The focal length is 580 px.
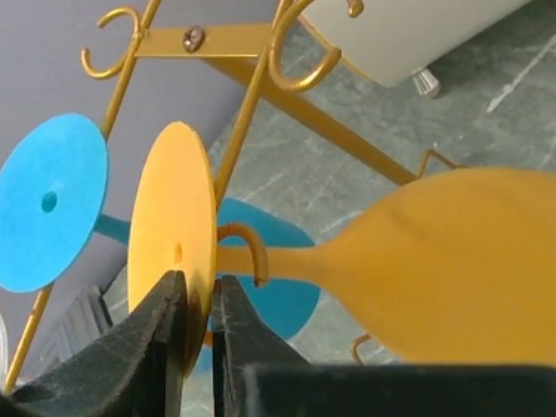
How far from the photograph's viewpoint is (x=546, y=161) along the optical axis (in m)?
0.46

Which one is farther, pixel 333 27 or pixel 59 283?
pixel 59 283

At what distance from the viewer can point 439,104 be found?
1.750ft

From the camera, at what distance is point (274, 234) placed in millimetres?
317

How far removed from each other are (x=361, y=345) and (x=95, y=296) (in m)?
0.45

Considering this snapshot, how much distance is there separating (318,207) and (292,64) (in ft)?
0.63

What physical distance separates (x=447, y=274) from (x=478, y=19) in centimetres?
30.2

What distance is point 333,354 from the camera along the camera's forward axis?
20.68 inches

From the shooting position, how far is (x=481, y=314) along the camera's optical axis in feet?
0.67

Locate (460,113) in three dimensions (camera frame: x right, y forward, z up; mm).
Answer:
(156, 517, 82)

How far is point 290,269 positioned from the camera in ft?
0.62

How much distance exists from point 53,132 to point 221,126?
53.1 centimetres

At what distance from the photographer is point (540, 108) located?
1.548ft

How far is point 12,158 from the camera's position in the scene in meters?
0.25

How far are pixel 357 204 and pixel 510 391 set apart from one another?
0.53 m

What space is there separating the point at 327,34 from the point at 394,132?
171 millimetres

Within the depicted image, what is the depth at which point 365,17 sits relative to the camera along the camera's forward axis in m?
0.40

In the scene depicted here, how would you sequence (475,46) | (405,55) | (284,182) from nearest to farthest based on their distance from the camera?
(405,55)
(475,46)
(284,182)

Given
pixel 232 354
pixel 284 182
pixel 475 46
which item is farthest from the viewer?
pixel 284 182

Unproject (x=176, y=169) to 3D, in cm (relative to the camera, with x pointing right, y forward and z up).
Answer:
(-3.1, 17.6, 1.2)

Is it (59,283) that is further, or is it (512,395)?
(59,283)

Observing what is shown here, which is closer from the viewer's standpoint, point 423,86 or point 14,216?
point 14,216

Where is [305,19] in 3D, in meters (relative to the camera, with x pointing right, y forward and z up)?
(0.018, 0.406, 0.130)
